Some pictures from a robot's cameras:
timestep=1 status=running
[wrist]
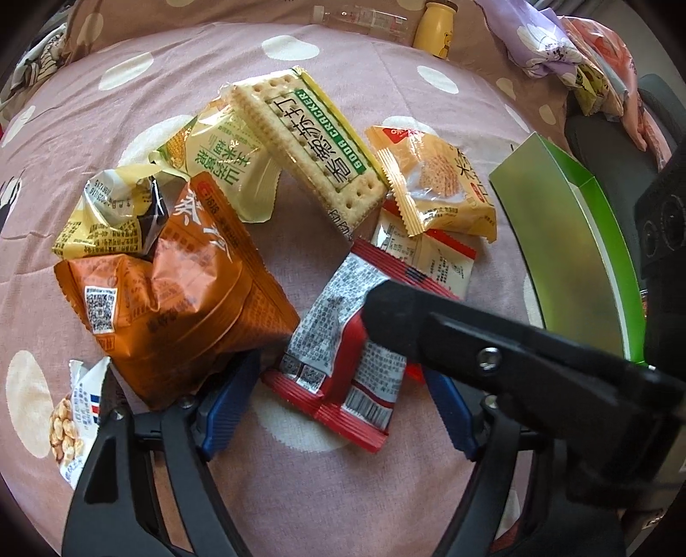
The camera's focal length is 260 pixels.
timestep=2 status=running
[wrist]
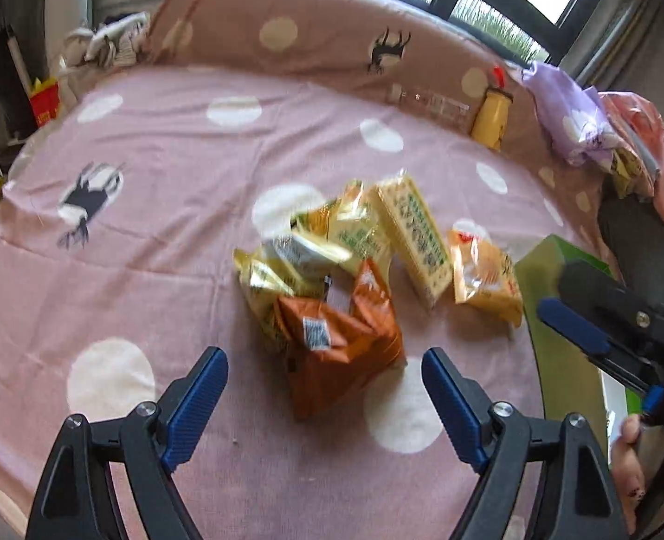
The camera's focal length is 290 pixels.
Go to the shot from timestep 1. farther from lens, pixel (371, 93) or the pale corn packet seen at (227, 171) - Pixel (371, 93).
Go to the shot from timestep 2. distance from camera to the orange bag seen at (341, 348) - 138 mm.
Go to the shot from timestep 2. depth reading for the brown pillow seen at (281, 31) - 370 mm.
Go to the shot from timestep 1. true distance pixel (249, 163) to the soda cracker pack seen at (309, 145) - 32 mm.
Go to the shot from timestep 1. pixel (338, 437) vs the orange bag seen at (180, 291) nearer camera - The orange bag seen at (180, 291).
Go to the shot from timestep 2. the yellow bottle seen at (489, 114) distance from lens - 455 mm.
